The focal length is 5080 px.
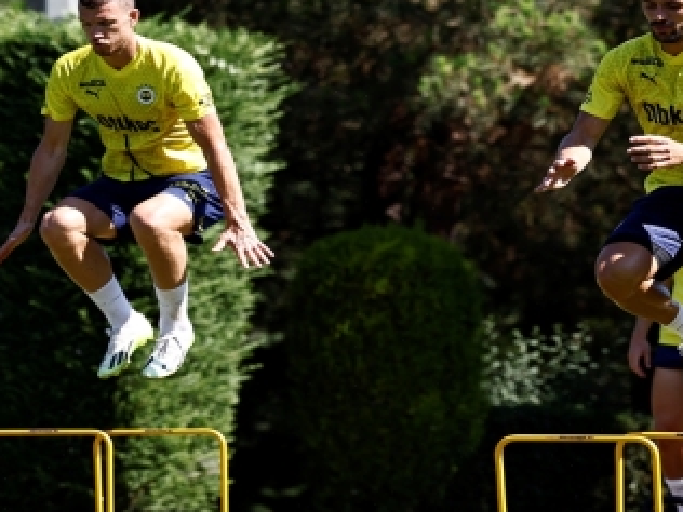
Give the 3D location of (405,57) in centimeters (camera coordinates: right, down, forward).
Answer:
(50, -155, 3968)

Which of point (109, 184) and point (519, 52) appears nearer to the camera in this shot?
point (109, 184)

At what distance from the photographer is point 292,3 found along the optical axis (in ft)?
131

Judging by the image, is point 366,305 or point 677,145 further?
point 366,305

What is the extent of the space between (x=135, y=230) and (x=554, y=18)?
658 inches

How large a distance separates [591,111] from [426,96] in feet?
59.5

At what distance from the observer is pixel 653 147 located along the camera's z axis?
18072 mm

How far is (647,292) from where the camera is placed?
65.8 feet

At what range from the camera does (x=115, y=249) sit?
30.5 m

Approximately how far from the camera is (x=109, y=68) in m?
21.2

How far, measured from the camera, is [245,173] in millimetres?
32086

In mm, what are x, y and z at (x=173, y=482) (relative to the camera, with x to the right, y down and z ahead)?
(-1053, 1427, 31924)

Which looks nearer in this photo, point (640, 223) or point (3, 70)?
point (640, 223)

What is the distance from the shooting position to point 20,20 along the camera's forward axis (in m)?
32.2

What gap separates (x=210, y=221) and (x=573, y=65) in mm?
15610

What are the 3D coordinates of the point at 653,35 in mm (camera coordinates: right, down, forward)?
(1233, -870, 20054)

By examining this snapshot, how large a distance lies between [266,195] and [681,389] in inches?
675

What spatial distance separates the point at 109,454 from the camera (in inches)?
781

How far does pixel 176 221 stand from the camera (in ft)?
69.5

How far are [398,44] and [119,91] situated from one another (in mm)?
19208

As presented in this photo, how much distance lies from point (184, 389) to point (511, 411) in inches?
221

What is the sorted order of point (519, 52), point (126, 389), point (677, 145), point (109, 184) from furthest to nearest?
point (519, 52)
point (126, 389)
point (109, 184)
point (677, 145)

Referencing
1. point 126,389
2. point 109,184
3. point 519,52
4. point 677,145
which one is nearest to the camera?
point 677,145
